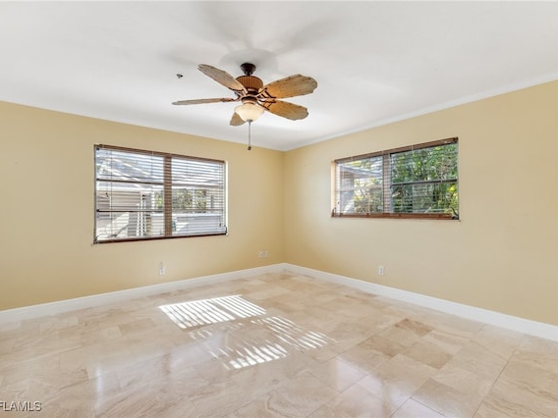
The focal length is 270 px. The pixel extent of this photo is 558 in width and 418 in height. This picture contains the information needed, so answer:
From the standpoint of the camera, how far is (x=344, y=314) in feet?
10.9

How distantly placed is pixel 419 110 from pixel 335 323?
2.92 m

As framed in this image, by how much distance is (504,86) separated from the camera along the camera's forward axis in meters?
2.86

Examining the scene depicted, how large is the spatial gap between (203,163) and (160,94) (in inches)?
67.2

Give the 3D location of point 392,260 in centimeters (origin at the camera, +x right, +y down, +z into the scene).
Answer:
(165, 75, 390)

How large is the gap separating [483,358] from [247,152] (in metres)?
4.46

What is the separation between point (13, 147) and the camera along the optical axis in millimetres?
3314

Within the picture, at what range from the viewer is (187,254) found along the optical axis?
14.8ft

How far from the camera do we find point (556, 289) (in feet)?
8.49

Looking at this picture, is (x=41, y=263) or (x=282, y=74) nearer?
(x=282, y=74)

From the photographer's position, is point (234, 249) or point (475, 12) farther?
point (234, 249)

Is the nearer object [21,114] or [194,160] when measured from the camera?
[21,114]

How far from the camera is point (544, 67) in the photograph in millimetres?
2471

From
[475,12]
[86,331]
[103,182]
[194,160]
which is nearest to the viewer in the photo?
[475,12]

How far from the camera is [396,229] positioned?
386 centimetres

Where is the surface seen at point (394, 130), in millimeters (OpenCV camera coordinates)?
(1671, -1142, 3889)

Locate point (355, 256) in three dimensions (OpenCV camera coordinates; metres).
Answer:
(1.25, 0.78, 4.42)

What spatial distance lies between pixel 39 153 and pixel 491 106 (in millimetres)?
5362

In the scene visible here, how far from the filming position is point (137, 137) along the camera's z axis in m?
4.11

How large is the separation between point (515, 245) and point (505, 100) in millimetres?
1577

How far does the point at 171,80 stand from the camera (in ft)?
9.26

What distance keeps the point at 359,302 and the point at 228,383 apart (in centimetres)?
221

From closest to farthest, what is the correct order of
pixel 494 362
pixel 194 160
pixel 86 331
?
pixel 494 362, pixel 86 331, pixel 194 160
